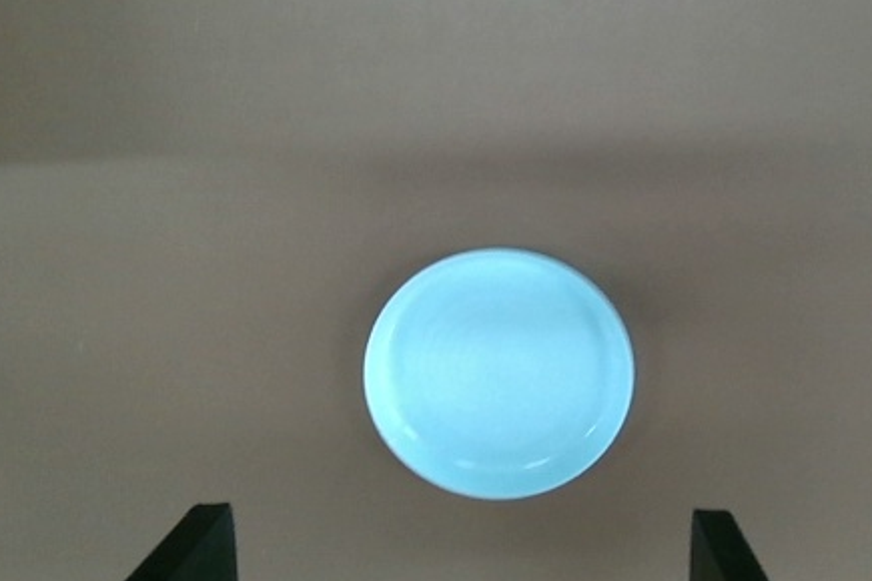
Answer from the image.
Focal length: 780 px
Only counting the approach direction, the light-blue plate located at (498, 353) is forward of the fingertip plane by 382 mm.
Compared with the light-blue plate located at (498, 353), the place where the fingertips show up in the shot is lower.
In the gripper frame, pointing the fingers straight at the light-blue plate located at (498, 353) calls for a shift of 3 mm left and 60 mm down.
